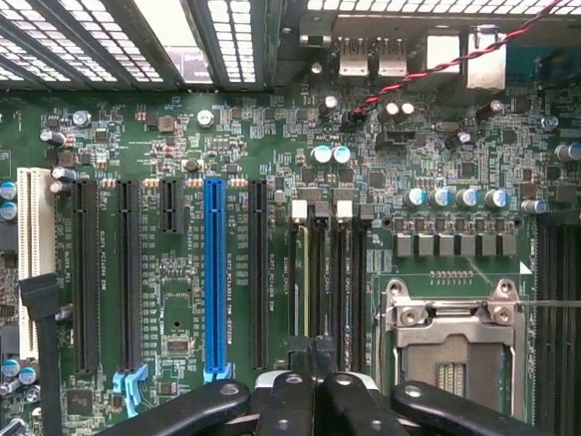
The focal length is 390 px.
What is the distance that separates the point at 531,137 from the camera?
19.8 centimetres

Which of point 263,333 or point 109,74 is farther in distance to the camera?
point 263,333

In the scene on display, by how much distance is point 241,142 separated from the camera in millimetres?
189

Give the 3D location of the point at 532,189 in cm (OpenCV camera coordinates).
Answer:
(12.1, -1.5, 19.7)

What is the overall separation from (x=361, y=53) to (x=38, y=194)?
0.157 m

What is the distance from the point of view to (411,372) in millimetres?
194

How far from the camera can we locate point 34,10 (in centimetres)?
10.9

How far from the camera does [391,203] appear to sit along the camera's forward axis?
7.65 inches

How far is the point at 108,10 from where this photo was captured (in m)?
0.110

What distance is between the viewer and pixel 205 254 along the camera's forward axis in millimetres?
180

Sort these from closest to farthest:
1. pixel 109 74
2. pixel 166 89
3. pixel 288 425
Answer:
pixel 288 425
pixel 109 74
pixel 166 89

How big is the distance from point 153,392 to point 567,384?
207 millimetres

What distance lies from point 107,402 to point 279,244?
0.114m

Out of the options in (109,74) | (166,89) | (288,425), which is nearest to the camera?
(288,425)

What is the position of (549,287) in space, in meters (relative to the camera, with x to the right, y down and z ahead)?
(0.129, 0.035, 0.197)

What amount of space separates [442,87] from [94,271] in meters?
0.186

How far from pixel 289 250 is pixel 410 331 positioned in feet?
0.230

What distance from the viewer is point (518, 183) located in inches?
7.80

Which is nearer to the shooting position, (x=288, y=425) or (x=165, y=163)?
(x=288, y=425)

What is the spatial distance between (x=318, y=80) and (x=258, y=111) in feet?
0.106

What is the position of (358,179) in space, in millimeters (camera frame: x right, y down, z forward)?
(33, -19, 193)

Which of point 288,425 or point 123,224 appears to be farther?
point 123,224

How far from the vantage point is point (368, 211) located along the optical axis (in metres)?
0.174
